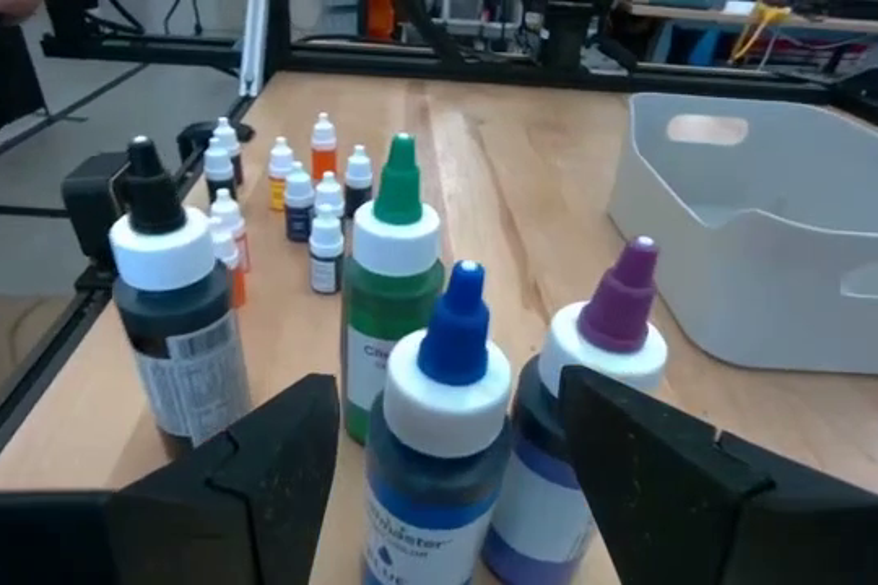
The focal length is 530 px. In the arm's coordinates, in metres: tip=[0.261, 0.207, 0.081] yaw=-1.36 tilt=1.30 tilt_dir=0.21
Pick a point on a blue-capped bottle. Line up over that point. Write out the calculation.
Blue-capped bottle: pixel (438, 431)
Going straight down, the gripper lands at: (451, 384)
Error right in the image ≈ -0.002 m
Error up in the image ≈ -0.007 m
Image right, in the arm's axes = (cos(yaw), sin(yaw)) = (cos(-1.36), sin(-1.36)) = (0.209, -0.978)
Image up, in the arm's axes = (-sin(yaw), cos(yaw)) = (0.978, 0.209)
Move = error right × image right + error up × image up = -0.002 × (0.209, -0.978) + (-0.007) × (0.978, 0.209) = (-0.007, 0.000) m
Target = tip + move = (0.261, 0.207) + (-0.007, 0.000) = (0.254, 0.207) m
Distance to move = √((-0.007)² + 0.000²) = 0.007 m
Lined up to begin with (within 0.02 m)? 0.007 < 0.02, so yes
